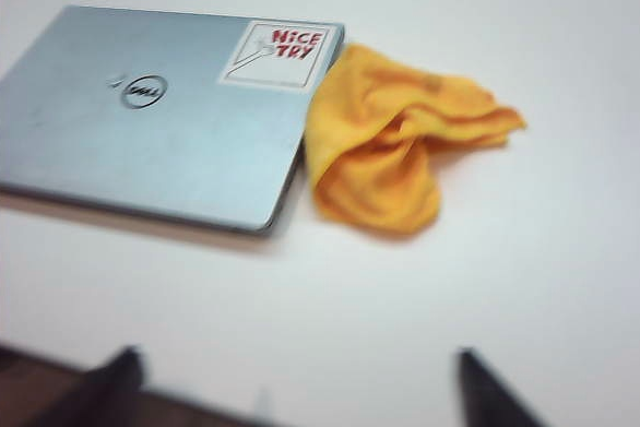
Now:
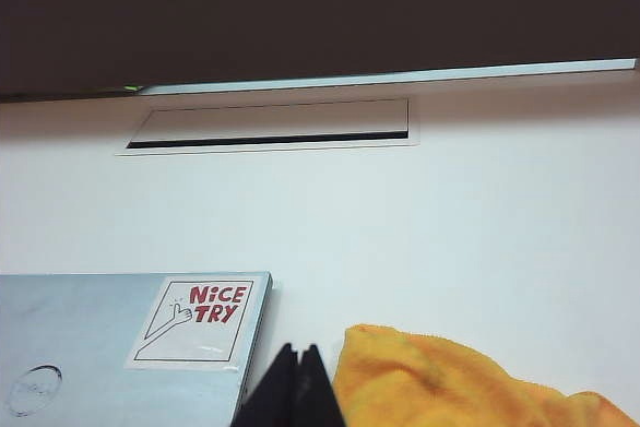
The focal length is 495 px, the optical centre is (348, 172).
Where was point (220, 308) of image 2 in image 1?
[298, 48]
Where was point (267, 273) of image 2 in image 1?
[340, 25]
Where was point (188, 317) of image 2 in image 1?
[271, 51]
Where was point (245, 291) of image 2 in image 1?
[320, 36]
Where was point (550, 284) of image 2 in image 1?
[612, 59]
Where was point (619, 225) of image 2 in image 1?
out of view
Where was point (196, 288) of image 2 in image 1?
[277, 31]
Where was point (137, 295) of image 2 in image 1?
[226, 31]
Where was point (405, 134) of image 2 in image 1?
out of view
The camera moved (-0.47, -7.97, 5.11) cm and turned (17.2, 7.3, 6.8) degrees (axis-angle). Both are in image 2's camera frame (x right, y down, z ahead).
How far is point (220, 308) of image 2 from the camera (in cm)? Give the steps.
In image 1: (298, 48)
Lens distortion: small
With the camera's turn undone = (298, 48) rotated by (-17.2, -7.3, -6.8) degrees = (229, 208)
Disparity in y = 208 − 308 = -100 px
Pixels from centre = 208 − 172 = 36 px
Depth = (focal length × move down − pixels from centre × move ahead) ÷ disparity = (495 × (-7.97) − 36 × 5.11) ÷ (-100) = (-3945.15 − 183.96) ÷ (-100) = -4129.11 ÷ (-100) = 41.3 cm
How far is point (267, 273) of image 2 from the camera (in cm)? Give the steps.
In image 1: (340, 25)
Lens distortion: small
With the camera's turn undone = (340, 25) rotated by (-17.2, -7.3, -6.8) degrees = (270, 182)
Disparity in y = 182 − 273 = -91 px
Pixels from centre = 182 − 172 = 10 px
Depth = (focal length × move down − pixels from centre × move ahead) ÷ disparity = (495 × (-7.97) − 10 × 5.11) ÷ (-91) = (-3945.15 − 51.1) ÷ (-91) = -3996.25 ÷ (-91) = 43.9 cm
